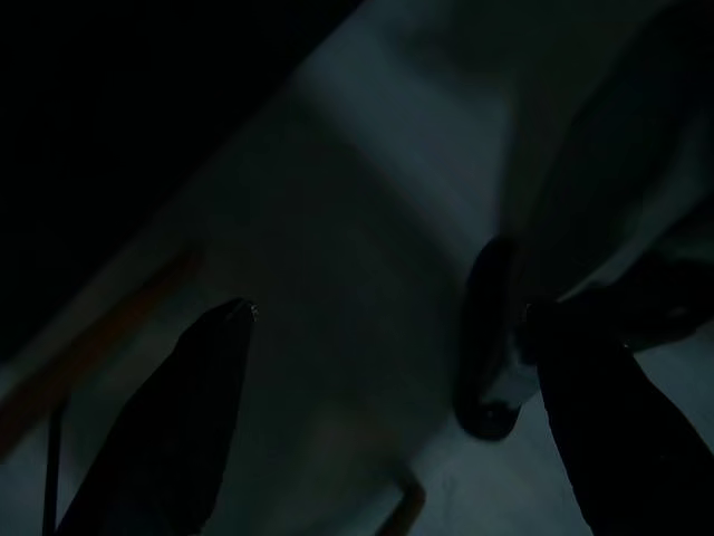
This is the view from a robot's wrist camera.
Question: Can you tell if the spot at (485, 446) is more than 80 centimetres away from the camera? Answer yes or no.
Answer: no

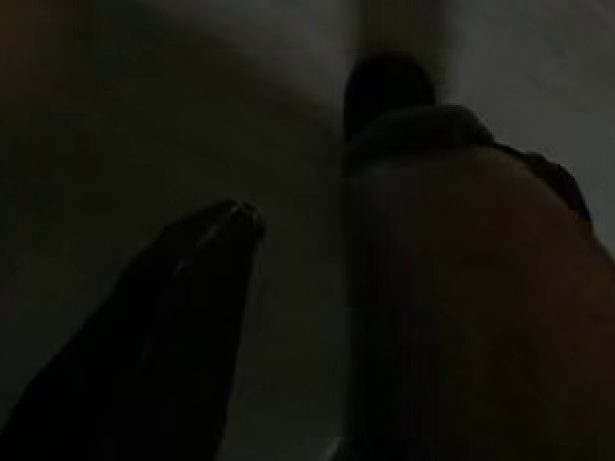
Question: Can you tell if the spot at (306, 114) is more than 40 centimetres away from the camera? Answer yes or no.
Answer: yes

